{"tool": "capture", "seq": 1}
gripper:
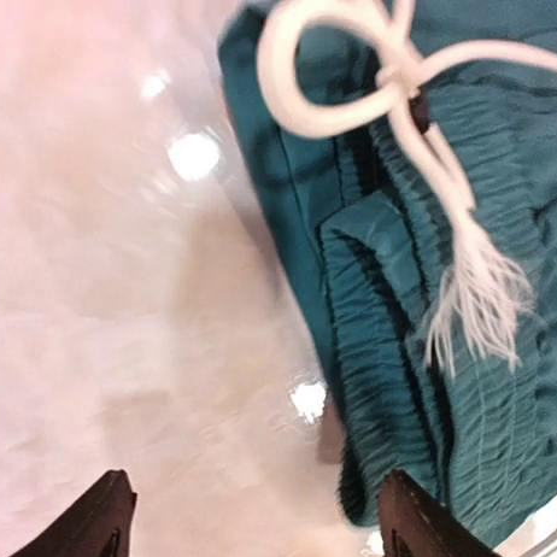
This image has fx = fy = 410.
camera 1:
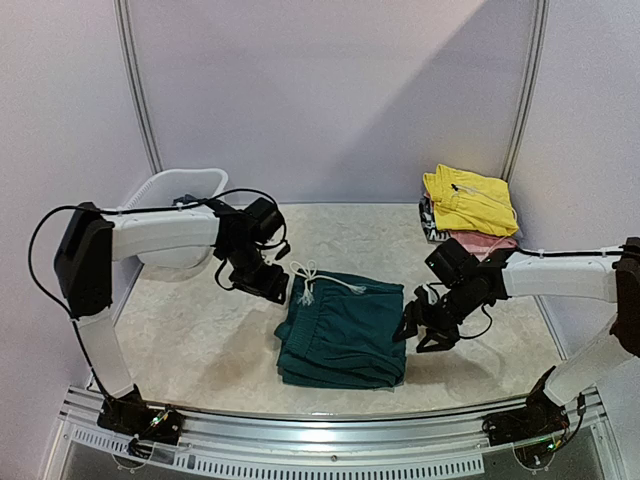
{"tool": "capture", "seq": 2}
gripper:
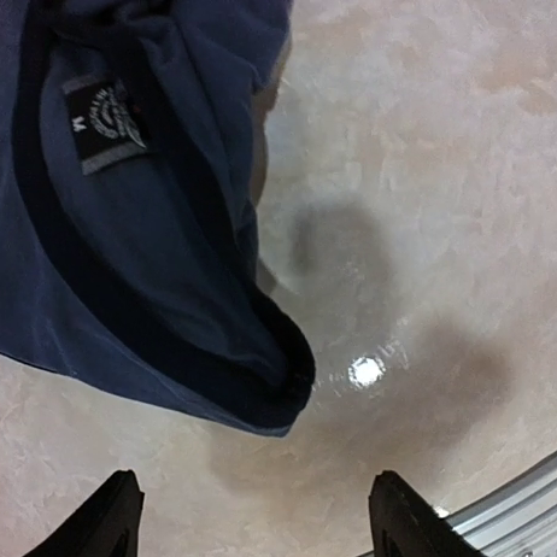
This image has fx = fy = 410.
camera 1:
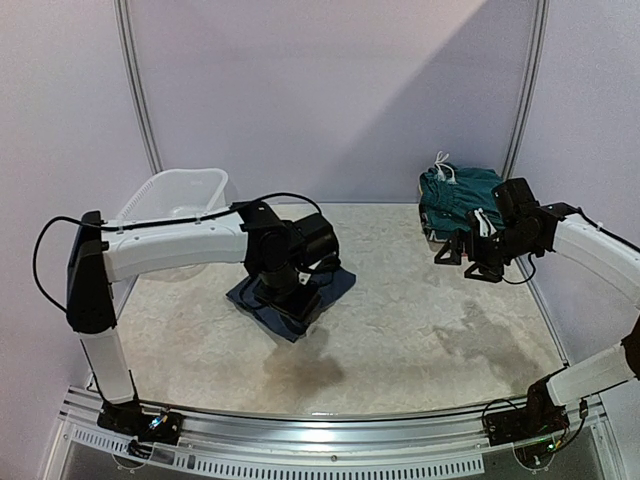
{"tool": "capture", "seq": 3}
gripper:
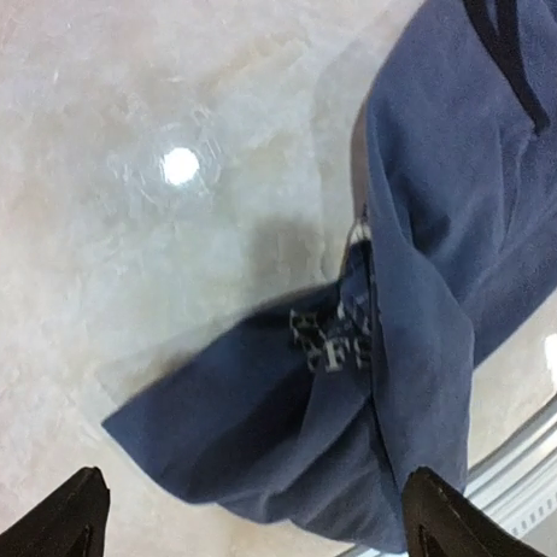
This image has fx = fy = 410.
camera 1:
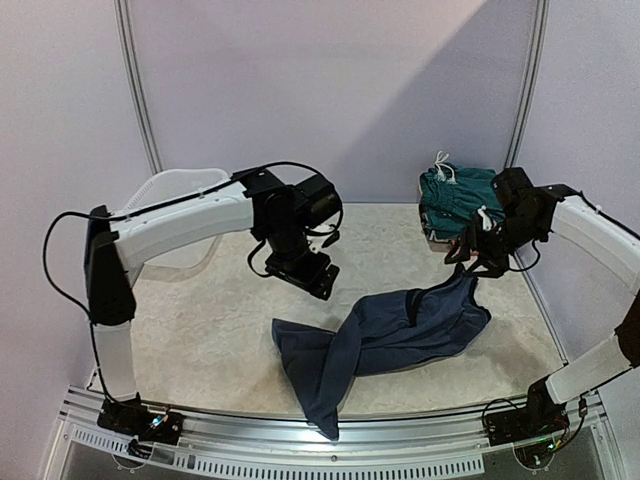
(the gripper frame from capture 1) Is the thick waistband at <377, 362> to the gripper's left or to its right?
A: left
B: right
B

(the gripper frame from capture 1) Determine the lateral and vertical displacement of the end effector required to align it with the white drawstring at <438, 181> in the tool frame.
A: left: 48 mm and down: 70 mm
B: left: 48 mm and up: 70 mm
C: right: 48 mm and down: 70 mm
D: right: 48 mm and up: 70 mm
D

